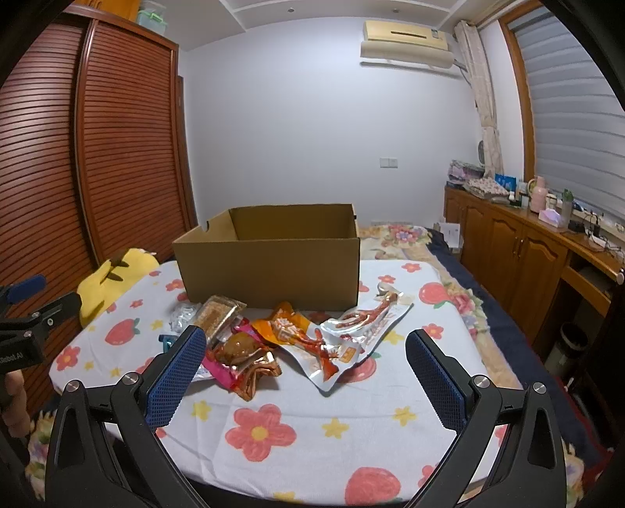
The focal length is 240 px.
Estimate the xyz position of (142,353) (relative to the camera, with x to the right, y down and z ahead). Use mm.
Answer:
(-246, 142, 280)

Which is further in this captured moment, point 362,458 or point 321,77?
point 321,77

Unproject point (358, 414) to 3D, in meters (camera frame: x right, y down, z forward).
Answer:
(0.052, 0.157, 0.203)

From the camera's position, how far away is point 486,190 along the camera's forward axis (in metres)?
1.350

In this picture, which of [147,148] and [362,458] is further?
[147,148]

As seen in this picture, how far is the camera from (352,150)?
196.5 centimetres

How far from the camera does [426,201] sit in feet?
6.809

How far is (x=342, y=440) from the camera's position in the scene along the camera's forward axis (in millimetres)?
177

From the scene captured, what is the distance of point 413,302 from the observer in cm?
37.0

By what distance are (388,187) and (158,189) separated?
6.129ft

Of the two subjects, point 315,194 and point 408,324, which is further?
point 315,194

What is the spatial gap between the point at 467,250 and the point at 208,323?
1988 mm

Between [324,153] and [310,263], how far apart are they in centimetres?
192.4

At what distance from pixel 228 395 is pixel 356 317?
199 millimetres

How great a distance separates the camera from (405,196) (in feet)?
6.839

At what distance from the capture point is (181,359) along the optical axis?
7.9cm

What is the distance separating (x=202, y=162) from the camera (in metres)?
2.114

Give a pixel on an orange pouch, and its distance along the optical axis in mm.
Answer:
(289, 324), 320 mm
